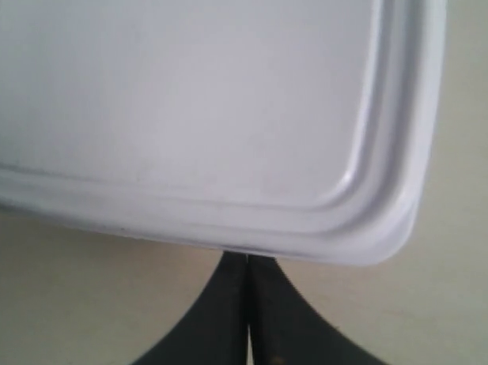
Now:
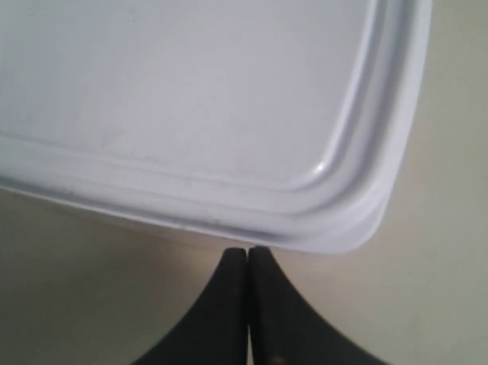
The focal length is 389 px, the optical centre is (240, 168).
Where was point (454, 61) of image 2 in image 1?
out of view
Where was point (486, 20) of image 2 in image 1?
out of view
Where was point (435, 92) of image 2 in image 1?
out of view
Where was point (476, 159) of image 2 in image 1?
out of view
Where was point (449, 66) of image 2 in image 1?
out of view
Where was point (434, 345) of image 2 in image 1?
out of view
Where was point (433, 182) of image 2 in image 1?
out of view
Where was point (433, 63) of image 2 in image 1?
out of view
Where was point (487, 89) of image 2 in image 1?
out of view
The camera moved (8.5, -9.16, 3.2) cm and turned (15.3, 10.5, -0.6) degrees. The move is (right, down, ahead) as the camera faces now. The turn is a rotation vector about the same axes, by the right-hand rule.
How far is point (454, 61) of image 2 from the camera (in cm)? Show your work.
Match in image 1: out of view, so can't triangulate
Estimated depth ≈ 17.4 cm
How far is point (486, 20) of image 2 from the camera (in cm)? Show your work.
Match in image 1: out of view, so can't triangulate
Estimated depth ≈ 17.9 cm
